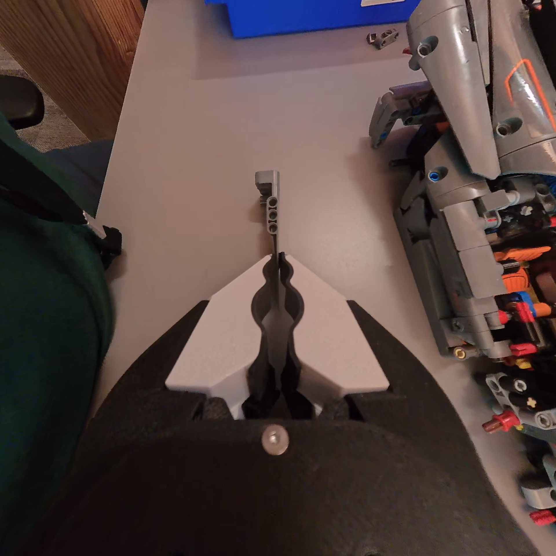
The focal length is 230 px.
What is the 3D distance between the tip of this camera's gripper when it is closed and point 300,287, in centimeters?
5.5

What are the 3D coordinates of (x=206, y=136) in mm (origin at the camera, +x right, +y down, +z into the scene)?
(-59, -116, 190)

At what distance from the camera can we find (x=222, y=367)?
0.224ft

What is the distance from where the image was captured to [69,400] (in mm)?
126

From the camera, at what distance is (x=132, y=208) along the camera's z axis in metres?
0.172

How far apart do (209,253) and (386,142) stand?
165 millimetres

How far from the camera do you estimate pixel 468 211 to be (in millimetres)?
117

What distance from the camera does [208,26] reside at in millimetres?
225

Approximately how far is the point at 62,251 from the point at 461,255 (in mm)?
216

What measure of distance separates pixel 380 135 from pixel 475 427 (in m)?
0.196

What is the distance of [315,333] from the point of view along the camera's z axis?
80mm

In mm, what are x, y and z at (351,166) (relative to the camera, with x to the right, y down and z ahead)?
(57, -87, 181)

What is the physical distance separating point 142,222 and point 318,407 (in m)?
0.168

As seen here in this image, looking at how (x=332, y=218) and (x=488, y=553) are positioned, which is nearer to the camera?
(x=488, y=553)

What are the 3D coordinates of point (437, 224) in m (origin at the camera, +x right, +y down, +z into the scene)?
(0.087, -0.029, 0.127)

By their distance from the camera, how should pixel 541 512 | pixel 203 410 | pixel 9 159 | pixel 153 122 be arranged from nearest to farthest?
pixel 203 410, pixel 9 159, pixel 541 512, pixel 153 122

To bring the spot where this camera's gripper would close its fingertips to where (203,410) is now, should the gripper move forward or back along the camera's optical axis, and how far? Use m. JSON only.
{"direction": "back", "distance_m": 0.094}

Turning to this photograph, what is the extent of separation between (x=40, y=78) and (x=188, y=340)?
621mm

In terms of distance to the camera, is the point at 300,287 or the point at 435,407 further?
the point at 300,287

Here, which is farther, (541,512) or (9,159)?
(541,512)

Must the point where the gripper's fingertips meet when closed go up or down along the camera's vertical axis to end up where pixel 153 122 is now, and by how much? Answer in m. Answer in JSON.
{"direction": "up", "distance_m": 0.114}

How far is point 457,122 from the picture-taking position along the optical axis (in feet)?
0.384

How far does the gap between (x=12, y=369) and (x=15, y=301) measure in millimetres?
31

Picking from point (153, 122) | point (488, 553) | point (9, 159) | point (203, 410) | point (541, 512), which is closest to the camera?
point (488, 553)

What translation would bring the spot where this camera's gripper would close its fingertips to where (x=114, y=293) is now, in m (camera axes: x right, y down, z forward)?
(-0.110, 0.025, 0.003)

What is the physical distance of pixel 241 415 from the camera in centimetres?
13.3

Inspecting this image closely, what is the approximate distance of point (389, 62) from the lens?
0.211 metres
